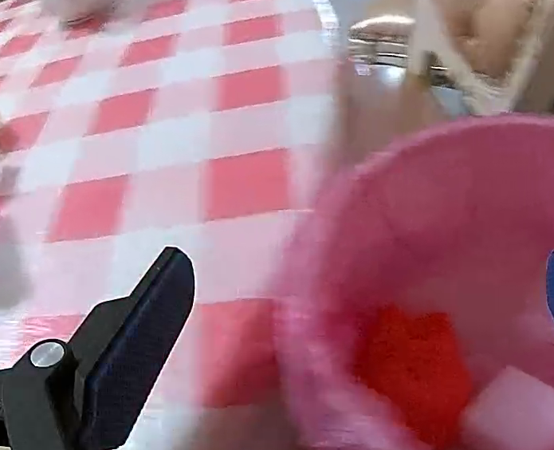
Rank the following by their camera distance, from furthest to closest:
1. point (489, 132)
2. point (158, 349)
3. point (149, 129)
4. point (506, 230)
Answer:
point (149, 129) > point (506, 230) > point (489, 132) > point (158, 349)

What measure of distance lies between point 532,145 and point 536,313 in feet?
0.448

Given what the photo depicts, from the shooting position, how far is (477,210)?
1.051ft

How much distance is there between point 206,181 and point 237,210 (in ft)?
0.120

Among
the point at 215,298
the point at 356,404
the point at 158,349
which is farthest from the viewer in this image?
the point at 215,298

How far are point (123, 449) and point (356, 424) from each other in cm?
10.8

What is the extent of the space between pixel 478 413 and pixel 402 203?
0.152 meters

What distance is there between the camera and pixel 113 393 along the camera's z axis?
81 mm

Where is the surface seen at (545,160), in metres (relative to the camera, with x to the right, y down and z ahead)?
(0.171, -0.037, 0.280)

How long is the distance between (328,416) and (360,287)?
0.127 metres

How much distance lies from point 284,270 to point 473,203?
15.1cm

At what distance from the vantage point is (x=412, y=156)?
10.89 inches

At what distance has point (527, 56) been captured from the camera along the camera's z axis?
1.453 feet

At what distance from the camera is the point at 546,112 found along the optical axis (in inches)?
18.34

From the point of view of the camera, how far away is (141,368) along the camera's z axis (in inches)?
3.66

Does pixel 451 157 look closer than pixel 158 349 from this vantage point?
No

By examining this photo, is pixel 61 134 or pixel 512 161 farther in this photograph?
pixel 61 134

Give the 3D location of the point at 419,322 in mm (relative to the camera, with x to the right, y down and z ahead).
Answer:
(97, 71, 330)

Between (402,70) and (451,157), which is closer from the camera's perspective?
(451,157)

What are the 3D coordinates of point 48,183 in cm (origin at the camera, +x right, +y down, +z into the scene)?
(-17.5, -2.3, 34.4)

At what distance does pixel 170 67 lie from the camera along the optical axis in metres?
0.434

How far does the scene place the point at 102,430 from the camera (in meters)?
0.075

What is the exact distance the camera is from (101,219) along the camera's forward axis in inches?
12.04
